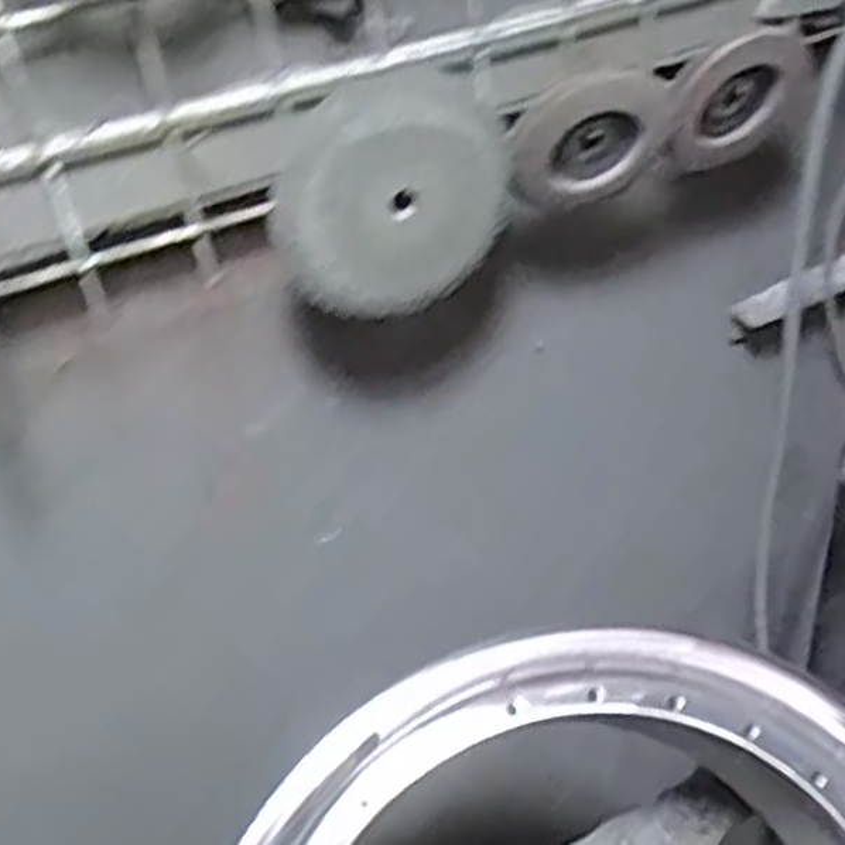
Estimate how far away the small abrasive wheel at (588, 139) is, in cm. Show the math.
Endpoints: (508, 136), (664, 136)
Real size ≈ 8.7 cm
Apparent size = 664 − 508 = 156 px
Focal length ≈ 1070 px
Depth = focal length × real size ÷ apparent size = 1070 × 8.7 ÷ 156 = 59.7 cm
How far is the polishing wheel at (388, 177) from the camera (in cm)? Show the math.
Endpoints: (388, 74), (388, 318)
Real size ≈ 12.8 cm
Apparent size = 318 − 74 = 244 px
Depth = focal length × real size ÷ apparent size = 1070 × 12.8 ÷ 244 = 56.1 cm
